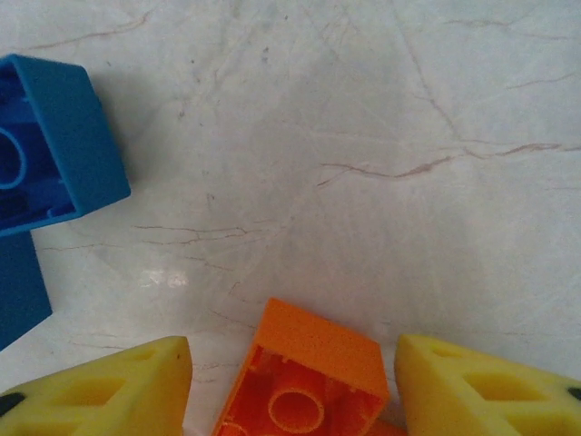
the upturned orange lego located at (313, 350) z-depth (centimetres) ... 8
the spot at pixel (30, 367) vs the blue brick located at (54, 145) closest ... blue brick located at (54, 145)
3D distance between the upturned orange lego located at (313, 350) and the blue brick located at (54, 145) (centimetres) ... 7
the spot at pixel (263, 25) depth (from camera) (centimetres) ... 8
the spot at pixel (120, 99) distance from lens (centimetres) ... 9
